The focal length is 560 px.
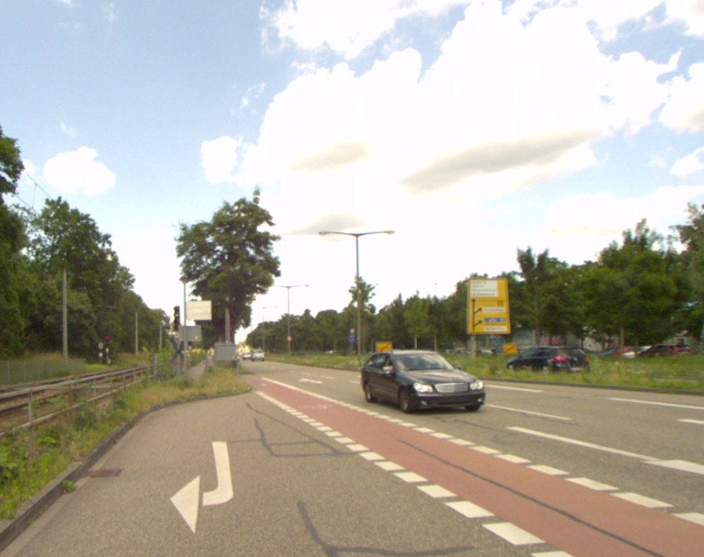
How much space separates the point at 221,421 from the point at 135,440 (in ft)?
9.91

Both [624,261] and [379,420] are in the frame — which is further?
[624,261]

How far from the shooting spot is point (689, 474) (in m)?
7.59

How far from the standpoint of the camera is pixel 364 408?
49.4ft

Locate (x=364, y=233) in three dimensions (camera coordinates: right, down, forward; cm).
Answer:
(46, -324, 4360)

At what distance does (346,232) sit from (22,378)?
985 inches

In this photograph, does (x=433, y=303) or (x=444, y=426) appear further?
(x=433, y=303)

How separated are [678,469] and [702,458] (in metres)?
0.79

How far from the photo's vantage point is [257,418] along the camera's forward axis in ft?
43.2

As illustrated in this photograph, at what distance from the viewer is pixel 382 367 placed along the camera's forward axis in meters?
15.3

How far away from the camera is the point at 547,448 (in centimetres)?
924

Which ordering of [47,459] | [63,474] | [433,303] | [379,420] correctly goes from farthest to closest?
[433,303]
[379,420]
[47,459]
[63,474]

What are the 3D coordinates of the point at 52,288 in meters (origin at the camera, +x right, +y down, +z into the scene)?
(-29.20, 0.57, 50.04)

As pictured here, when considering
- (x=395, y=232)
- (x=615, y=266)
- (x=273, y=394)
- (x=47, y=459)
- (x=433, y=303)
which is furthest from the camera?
(x=433, y=303)

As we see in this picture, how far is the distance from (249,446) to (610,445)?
5.68 m

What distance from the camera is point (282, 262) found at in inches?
1667

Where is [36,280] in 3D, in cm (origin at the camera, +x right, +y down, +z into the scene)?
(-3214, -35, 5201)

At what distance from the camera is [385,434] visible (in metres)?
10.6

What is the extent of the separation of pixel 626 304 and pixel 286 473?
34.5 m

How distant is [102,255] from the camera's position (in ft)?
202

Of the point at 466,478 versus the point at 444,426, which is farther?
the point at 444,426

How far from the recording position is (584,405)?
15.4m

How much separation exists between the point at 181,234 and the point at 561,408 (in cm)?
3168
